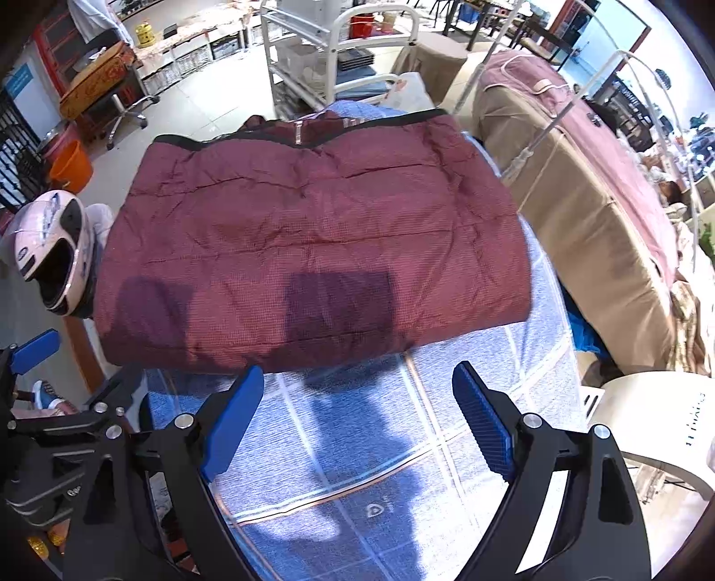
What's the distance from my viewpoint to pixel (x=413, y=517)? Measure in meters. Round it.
0.30 m.
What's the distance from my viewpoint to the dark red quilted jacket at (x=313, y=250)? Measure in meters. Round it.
0.24 m.
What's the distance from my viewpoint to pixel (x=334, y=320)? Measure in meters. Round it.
0.22 m.
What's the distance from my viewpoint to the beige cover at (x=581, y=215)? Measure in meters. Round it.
0.68 m.
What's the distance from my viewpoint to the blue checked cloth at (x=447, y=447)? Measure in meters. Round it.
0.33 m.
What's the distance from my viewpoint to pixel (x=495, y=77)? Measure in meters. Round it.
0.67 m.
